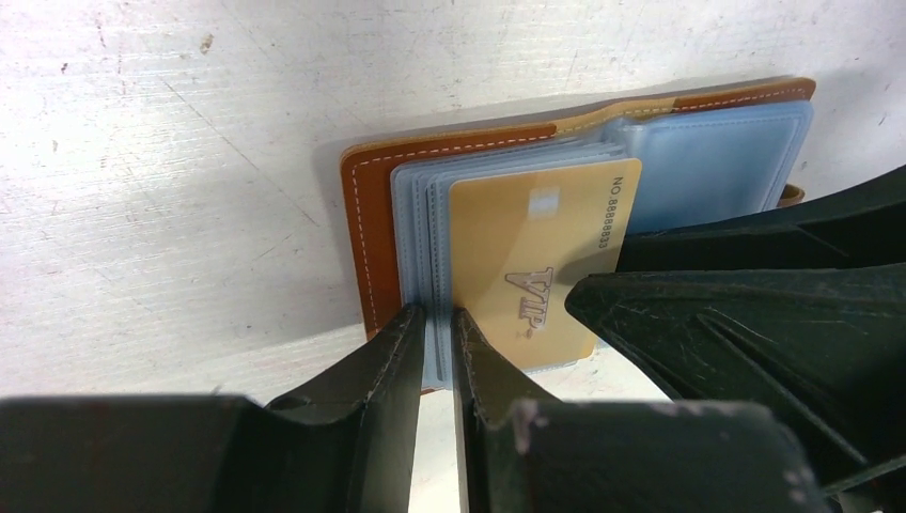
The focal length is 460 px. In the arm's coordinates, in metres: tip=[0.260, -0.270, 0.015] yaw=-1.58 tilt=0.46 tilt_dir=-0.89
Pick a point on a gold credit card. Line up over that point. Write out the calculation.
Gold credit card: at (539, 221)
Where the gripper would land: (434, 314)
Error right in the picture ~ 0.030 m
Error up in the picture ~ 0.032 m
Picture right, in the arm's axes = (cos(yaw), sin(yaw)) = (cos(-1.58), sin(-1.58)) = (-0.009, -1.000)
Picture up, in the arm's axes = (-sin(yaw), cos(yaw)) = (1.000, -0.009)
Move = error right * picture right + error up * picture up = 0.030 * (-0.009, -1.000) + 0.032 * (1.000, -0.009) = (0.032, -0.030) m
Goal = tip + move = (0.260, -0.270) + (0.032, -0.030) = (0.292, -0.300) m
Distance to move = sqrt(0.032**2 + (-0.030)**2) = 0.044 m
Lined up before the move (within 0.02 m)? 0.044 >= 0.02, so no
